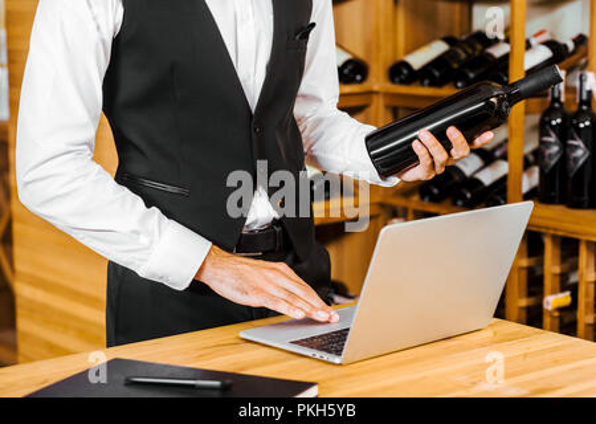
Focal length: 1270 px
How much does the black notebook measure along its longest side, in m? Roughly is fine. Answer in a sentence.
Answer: The maximum extent of the black notebook is roughly 0.3 m.
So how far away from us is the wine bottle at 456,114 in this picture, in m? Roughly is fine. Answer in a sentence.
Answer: Looking through the camera, the wine bottle at 456,114 is about 1.7 m away.
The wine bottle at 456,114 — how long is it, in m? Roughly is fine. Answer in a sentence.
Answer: Based on the photo, the length of the wine bottle at 456,114 is estimated at 0.3 m.
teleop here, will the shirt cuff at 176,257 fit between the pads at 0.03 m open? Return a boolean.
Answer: false
